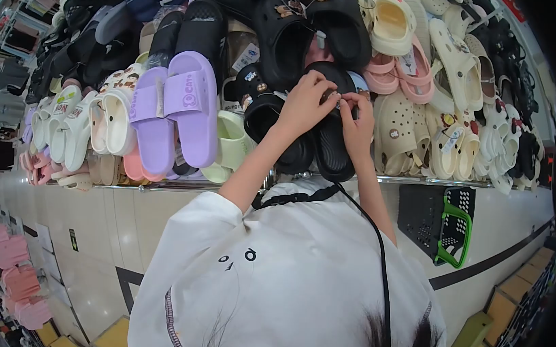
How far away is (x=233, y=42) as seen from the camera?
459mm

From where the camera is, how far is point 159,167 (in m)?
0.434

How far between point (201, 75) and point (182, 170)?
330mm

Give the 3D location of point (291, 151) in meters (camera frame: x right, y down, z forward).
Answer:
(0.026, -0.041, 0.390)

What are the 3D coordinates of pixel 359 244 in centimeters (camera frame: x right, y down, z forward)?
(11.4, 9.4, 25.9)

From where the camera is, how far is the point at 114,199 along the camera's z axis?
1379 mm

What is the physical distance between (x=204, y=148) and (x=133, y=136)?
0.670ft

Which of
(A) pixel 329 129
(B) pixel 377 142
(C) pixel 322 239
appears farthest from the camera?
(B) pixel 377 142

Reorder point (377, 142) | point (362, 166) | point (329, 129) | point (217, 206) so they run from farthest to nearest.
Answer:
point (377, 142)
point (329, 129)
point (362, 166)
point (217, 206)

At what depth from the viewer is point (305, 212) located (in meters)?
0.343

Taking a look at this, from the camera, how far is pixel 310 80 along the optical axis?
0.331 meters

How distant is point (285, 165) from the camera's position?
42.2cm

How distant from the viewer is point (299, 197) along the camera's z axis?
0.411 metres

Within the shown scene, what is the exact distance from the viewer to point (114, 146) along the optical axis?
1.353 feet

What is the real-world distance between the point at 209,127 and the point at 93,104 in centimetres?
33.7

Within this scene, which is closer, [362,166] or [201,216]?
[201,216]

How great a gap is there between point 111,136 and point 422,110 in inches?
34.13

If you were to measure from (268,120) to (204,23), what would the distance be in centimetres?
27.5

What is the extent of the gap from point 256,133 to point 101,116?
49.9 centimetres

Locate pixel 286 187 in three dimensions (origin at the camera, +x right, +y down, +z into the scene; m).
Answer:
(0.018, 0.029, 0.448)

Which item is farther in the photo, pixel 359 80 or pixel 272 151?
pixel 359 80

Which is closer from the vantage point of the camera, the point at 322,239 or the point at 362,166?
the point at 322,239

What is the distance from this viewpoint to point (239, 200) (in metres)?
0.339
